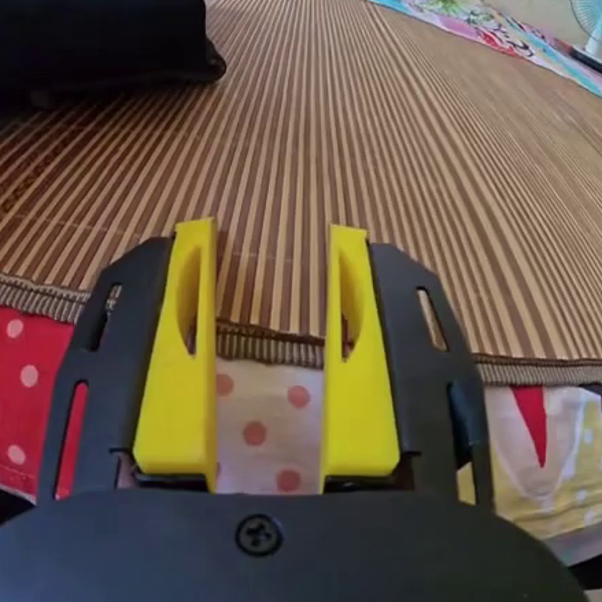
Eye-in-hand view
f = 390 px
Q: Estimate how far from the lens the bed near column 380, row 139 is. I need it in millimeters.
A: 330 millimeters.
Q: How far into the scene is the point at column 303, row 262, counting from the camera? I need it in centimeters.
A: 21.8 centimeters.
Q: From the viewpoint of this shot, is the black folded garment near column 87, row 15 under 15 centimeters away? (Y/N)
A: N.
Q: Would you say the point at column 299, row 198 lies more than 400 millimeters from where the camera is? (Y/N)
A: N.
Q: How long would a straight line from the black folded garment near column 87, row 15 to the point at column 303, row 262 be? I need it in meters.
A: 0.233 meters.
